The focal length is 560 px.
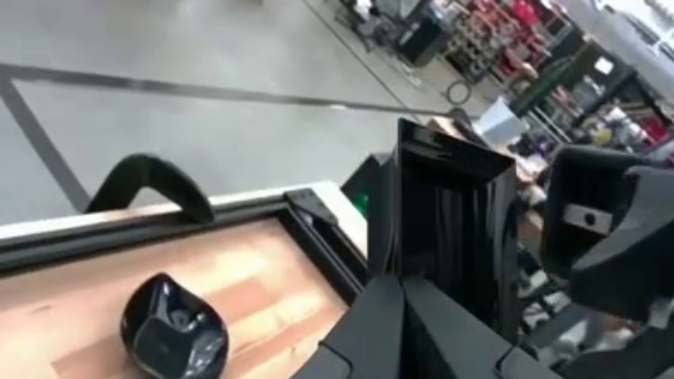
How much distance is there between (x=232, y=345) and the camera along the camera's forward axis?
0.473 m

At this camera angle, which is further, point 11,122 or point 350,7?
point 350,7

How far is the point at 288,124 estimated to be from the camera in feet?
10.345

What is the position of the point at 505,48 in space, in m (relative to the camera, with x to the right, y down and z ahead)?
(1.570, -1.310, 5.172)

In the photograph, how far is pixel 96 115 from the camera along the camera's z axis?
2.091 meters

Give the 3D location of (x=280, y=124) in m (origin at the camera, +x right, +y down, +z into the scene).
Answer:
(-0.308, -0.356, 3.086)

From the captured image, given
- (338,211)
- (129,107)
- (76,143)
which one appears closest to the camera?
(338,211)

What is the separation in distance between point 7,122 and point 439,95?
4.489 metres

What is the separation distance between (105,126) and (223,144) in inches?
22.20

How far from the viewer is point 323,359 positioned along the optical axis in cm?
6.9

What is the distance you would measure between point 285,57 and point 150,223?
3552mm

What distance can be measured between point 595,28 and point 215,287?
17.273 feet

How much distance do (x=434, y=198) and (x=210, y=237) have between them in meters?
0.460

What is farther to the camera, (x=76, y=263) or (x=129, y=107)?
(x=129, y=107)

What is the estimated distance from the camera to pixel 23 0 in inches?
91.56

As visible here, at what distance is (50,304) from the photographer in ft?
1.290

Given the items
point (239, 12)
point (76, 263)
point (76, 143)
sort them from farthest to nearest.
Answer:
1. point (239, 12)
2. point (76, 143)
3. point (76, 263)

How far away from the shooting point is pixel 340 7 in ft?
19.162

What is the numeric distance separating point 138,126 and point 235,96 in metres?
0.834

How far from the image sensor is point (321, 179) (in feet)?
9.578

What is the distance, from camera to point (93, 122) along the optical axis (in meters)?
2.049

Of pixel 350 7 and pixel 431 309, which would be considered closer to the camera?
pixel 431 309

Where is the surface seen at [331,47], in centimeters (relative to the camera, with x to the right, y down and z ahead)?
(-4.1, -125.2, 495.5)
